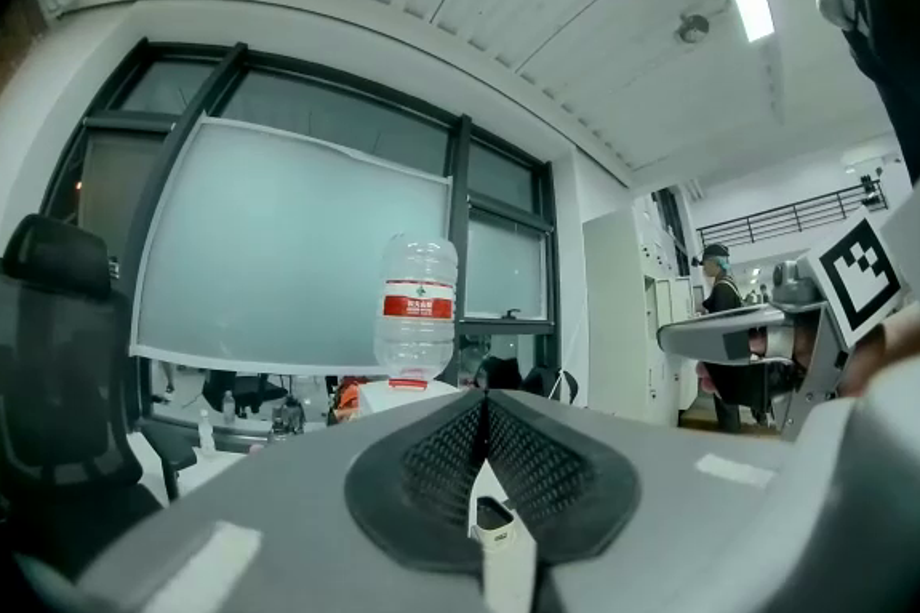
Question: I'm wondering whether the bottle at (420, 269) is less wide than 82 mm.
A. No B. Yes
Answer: A. No

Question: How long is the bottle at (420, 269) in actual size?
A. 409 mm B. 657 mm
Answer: A. 409 mm

